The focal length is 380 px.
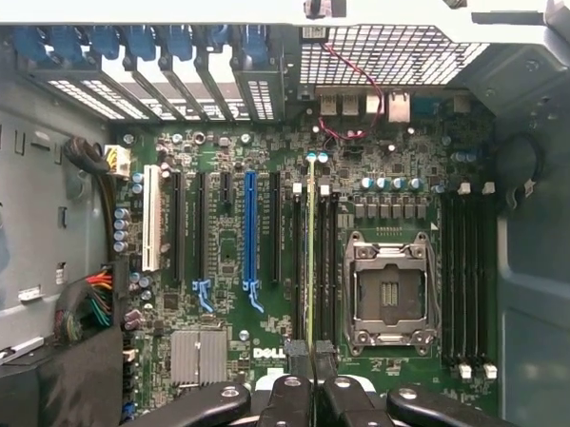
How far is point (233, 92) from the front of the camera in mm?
249

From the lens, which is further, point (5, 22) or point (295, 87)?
point (295, 87)

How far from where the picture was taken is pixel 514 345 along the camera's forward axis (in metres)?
0.289

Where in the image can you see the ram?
(311, 246)

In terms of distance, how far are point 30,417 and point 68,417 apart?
0.029m

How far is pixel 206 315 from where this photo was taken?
314 mm

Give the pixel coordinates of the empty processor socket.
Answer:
(387, 290)

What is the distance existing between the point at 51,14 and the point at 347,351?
0.296 m

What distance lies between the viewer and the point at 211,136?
0.321 m

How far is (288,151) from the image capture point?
320 millimetres

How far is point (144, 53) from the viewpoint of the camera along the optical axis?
20.7 centimetres

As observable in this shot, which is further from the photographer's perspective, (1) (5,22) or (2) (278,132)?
(2) (278,132)

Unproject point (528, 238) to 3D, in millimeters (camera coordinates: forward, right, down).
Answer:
(277, 184, 19)

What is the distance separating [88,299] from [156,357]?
7.6cm

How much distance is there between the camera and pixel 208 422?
8.9 cm

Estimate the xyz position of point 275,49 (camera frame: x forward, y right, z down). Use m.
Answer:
(0.211, -0.005, -0.093)

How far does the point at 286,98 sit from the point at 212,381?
24.0cm

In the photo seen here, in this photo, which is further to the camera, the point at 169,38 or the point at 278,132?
the point at 278,132

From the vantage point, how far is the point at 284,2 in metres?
0.170
